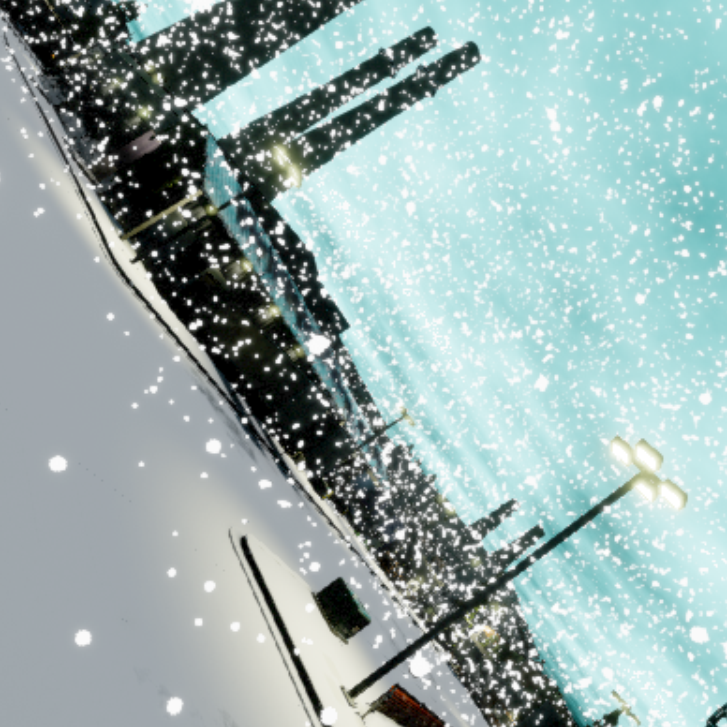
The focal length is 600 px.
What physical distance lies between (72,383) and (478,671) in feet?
251

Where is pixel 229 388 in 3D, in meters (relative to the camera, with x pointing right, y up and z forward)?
(-8.26, -1.65, 37.40)

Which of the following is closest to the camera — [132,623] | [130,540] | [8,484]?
[8,484]

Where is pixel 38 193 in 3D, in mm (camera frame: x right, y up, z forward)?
(-11378, 5888, 21771)

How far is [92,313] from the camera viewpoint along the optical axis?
57.7 feet

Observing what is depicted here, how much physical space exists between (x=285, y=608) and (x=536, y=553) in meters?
6.66

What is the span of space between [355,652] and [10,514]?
15.4m

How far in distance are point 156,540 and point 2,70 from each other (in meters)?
37.0

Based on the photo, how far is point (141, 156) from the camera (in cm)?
4281

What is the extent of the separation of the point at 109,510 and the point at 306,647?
7007mm

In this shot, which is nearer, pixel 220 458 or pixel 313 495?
pixel 220 458

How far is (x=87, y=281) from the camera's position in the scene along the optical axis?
1974 centimetres

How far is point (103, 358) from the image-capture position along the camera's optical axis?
1548 centimetres

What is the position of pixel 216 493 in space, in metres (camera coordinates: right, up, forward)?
(-4.23, -3.79, 17.31)

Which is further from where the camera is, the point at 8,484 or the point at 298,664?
the point at 298,664

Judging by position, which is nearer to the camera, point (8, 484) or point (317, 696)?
point (8, 484)

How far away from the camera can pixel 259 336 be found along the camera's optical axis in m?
37.8

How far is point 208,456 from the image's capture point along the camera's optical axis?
19.8 m

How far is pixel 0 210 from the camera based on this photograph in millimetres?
15568

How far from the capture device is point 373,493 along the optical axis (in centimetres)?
7483

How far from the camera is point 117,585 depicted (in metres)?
8.25

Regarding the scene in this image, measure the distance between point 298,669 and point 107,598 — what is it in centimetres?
672

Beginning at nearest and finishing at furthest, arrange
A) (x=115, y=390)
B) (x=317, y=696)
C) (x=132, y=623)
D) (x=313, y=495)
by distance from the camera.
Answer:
(x=132, y=623) → (x=317, y=696) → (x=115, y=390) → (x=313, y=495)
